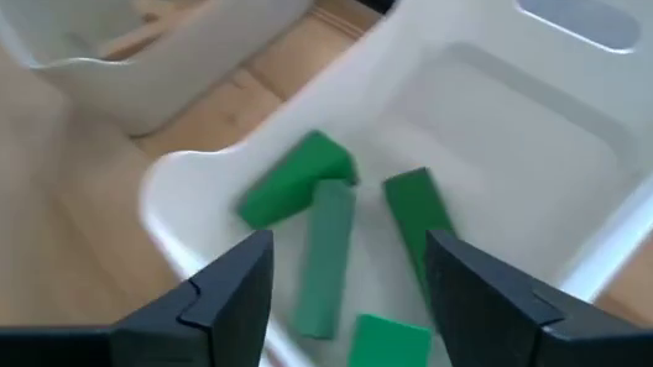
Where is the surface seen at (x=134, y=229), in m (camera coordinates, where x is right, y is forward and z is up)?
(-0.117, 0.239, -0.028)

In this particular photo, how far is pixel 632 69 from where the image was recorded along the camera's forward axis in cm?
17.5

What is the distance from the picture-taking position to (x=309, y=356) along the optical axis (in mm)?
192

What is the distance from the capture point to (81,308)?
0.729ft

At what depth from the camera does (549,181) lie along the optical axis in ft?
0.68

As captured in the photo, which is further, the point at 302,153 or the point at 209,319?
the point at 302,153

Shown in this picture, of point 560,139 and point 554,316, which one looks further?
point 560,139

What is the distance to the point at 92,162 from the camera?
268 millimetres

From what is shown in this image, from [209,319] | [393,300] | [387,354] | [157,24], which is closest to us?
[209,319]

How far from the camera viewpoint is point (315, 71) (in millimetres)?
269

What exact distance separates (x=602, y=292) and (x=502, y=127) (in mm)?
93

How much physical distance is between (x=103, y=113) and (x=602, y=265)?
27.0 cm

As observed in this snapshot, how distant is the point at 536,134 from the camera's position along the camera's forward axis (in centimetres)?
21.7

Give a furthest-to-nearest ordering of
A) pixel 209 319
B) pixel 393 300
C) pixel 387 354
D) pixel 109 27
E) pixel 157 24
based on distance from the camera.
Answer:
pixel 109 27 → pixel 157 24 → pixel 393 300 → pixel 387 354 → pixel 209 319

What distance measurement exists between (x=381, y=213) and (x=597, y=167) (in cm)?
11.0

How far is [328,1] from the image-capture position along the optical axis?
297mm

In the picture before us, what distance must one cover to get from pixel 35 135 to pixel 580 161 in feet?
1.18

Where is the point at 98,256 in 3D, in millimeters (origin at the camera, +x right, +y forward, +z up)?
(-137, 235, -44)

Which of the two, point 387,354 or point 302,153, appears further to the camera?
point 302,153

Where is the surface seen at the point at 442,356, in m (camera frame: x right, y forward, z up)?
(0.052, 0.184, -0.078)

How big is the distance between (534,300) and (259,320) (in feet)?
0.18

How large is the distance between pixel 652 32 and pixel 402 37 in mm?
106

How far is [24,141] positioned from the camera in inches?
11.39
